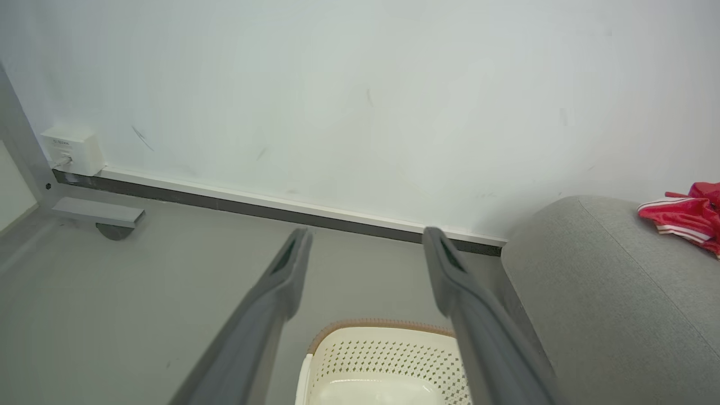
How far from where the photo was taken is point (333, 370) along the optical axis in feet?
1.548

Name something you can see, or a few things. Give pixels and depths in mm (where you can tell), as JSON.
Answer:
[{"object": "clothing", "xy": [684, 217]}, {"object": "basket", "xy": [388, 360], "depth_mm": 486}]

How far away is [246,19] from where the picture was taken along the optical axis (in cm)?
47.3

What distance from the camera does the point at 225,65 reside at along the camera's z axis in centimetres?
51.9

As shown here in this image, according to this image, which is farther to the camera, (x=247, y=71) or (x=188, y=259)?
(x=188, y=259)

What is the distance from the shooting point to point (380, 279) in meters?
0.697

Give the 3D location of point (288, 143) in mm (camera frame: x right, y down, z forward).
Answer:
(-161, -161, 624)

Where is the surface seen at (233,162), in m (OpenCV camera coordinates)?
(-0.301, -0.124, 0.652)

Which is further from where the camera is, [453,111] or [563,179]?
[563,179]

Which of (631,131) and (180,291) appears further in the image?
(631,131)

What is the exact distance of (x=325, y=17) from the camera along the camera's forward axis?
47.5cm

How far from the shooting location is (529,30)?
0.488 m

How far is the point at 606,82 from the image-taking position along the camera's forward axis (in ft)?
1.786

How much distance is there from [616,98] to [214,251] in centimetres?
95.6

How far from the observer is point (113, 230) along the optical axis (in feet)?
1.897

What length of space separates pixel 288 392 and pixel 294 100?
54.8 cm

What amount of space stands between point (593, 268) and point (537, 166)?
297 mm

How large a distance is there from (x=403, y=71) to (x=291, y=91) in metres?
0.227
